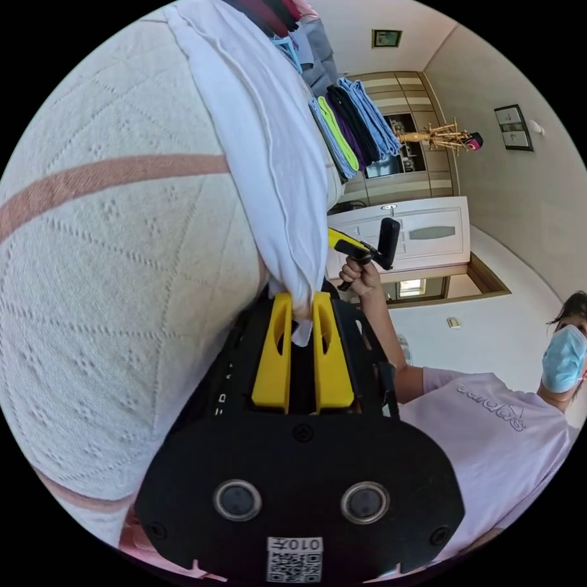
I'm trying to tell which is farther from the camera, pixel x=367, y=282 or pixel x=454, y=287. -> Pixel x=454, y=287
Now find how far pixel x=358, y=348 is from pixel x=252, y=327. A rough figure will do. Write numbers in words. -> Five centimetres
How far away from the viewer does pixel x=358, y=348 sit? A rough figure will do. Write numbers in words. -> Eight centimetres
